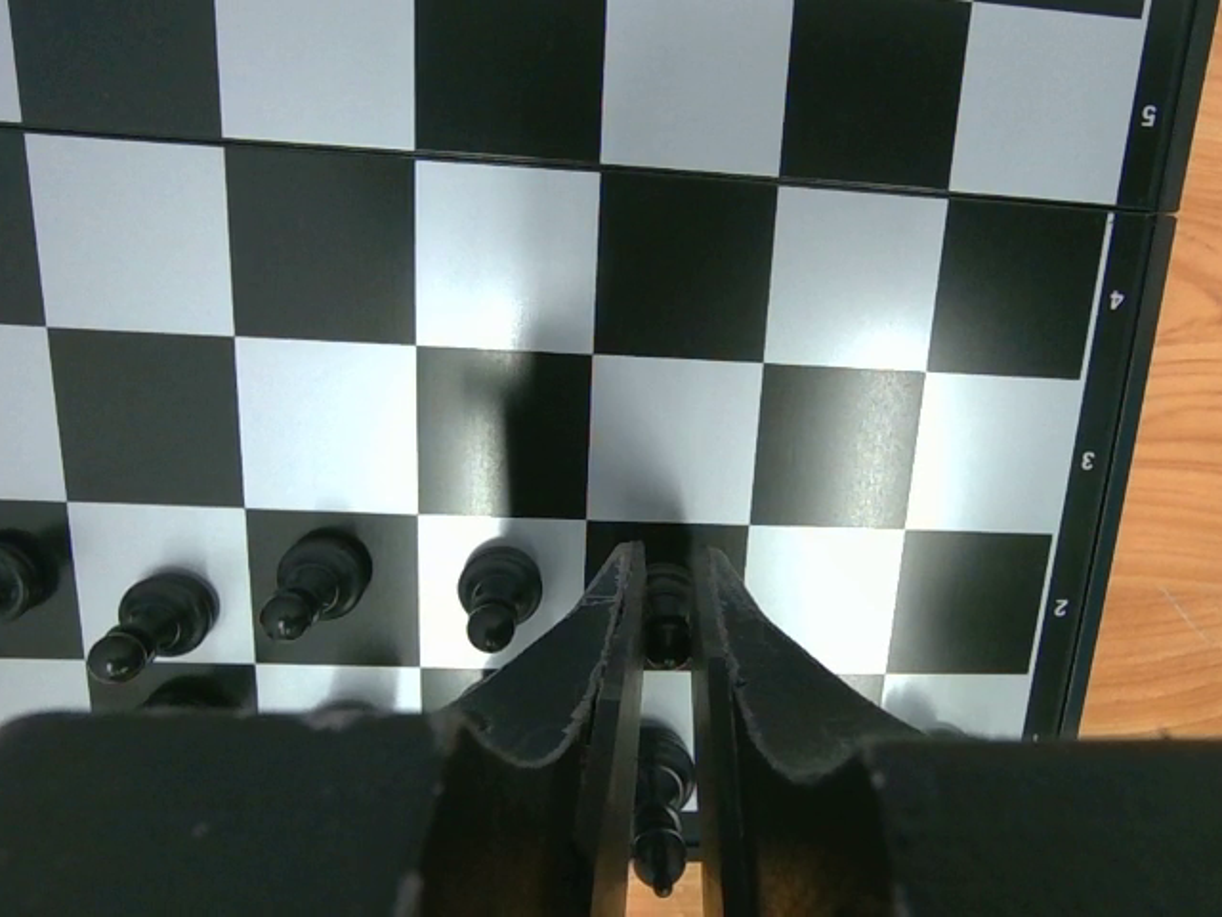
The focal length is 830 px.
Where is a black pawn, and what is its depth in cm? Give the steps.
Position in the image: (168, 602)
Endpoints: (90, 651), (213, 593)
Apparent size = √((213 − 90)² + (651 − 593)²) = 136 px
Physical size ≈ 2.3 cm
Distance = focal length × physical size ÷ apparent size = 830 × 2.3 ÷ 136 = 14.0 cm
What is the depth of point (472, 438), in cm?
15.2
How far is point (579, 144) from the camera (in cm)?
14.2
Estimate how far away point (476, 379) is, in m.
0.15
